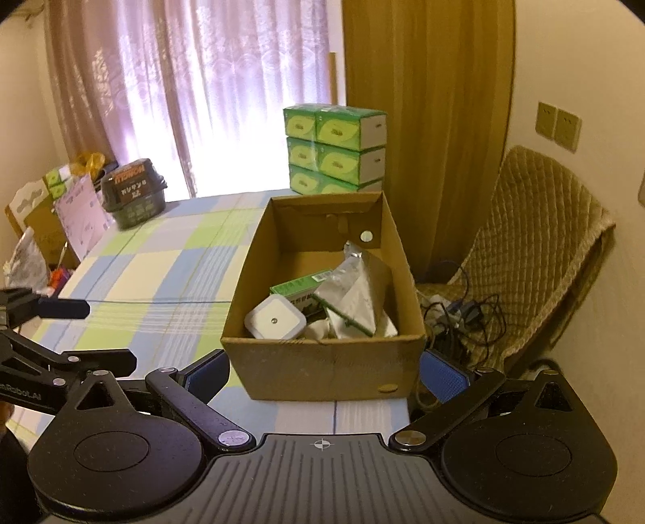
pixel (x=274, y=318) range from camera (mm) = 378
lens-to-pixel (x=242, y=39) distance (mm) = 1172
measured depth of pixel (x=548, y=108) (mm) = 510
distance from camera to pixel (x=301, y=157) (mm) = 752
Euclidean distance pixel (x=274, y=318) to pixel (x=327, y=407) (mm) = 135
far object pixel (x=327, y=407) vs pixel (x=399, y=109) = pixel (x=399, y=109)
